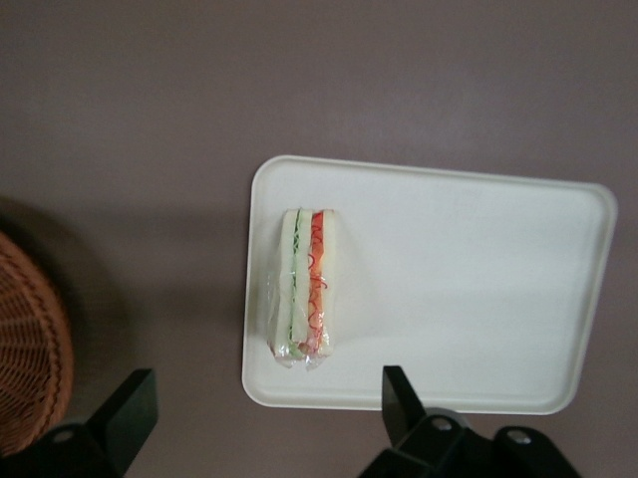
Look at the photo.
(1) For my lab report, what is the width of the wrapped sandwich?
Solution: Approx. 5.3cm.
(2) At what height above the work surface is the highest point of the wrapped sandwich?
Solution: Approx. 9.3cm.
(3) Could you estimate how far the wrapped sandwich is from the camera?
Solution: Approx. 32.1cm.
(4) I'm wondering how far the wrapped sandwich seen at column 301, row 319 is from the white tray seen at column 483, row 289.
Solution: Approx. 21.1cm.
